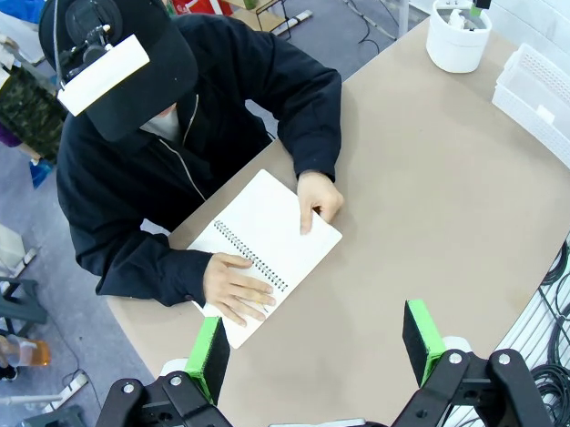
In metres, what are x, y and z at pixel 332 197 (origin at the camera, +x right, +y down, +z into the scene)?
(0.082, -0.028, 0.565)

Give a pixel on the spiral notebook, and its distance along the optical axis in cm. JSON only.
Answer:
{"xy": [268, 254], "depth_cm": 59.9}

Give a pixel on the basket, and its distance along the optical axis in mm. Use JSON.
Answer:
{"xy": [540, 81], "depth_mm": 605}

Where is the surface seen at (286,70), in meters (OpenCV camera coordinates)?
(0.003, -0.288, 0.623)

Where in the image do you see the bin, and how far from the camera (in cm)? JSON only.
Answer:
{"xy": [453, 49], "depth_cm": 60.2}

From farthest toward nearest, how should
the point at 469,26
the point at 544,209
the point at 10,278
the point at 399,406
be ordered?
the point at 10,278, the point at 469,26, the point at 544,209, the point at 399,406

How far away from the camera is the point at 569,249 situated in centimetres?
56.9

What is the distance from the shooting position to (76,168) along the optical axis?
19.79 inches

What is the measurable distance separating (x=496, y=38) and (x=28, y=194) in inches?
110.52

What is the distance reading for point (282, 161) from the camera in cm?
66.0

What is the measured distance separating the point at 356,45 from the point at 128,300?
1933mm

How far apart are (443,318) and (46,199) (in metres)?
2.379

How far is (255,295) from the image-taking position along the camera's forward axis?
0.564 meters

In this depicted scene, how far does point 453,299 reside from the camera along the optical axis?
1.688ft

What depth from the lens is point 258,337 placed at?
1.814 feet

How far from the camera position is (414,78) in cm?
67.8

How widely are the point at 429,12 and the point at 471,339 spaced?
7.200 ft

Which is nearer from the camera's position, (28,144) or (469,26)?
(469,26)

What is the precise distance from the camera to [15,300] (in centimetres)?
160.8

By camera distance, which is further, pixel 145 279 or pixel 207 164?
pixel 207 164
